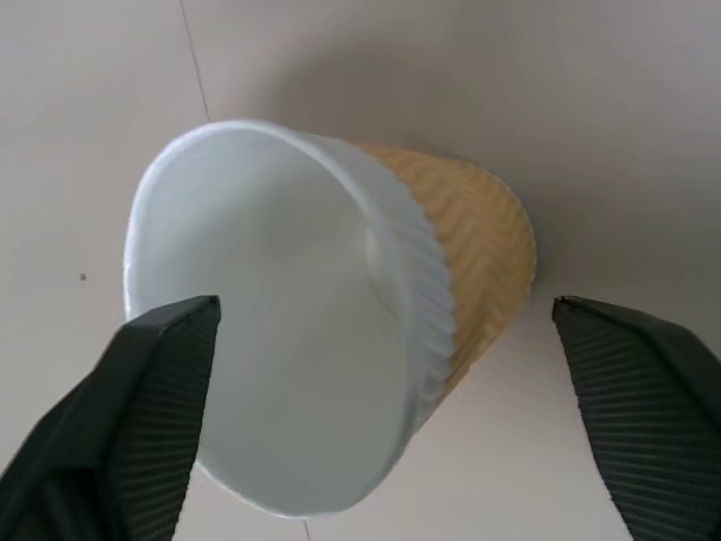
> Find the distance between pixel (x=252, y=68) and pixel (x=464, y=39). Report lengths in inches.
I get 3.4 in.
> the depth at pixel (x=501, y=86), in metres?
It's 0.153 m away.
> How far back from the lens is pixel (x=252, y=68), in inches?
Estimated at 8.1 in.
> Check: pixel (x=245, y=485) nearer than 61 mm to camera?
no
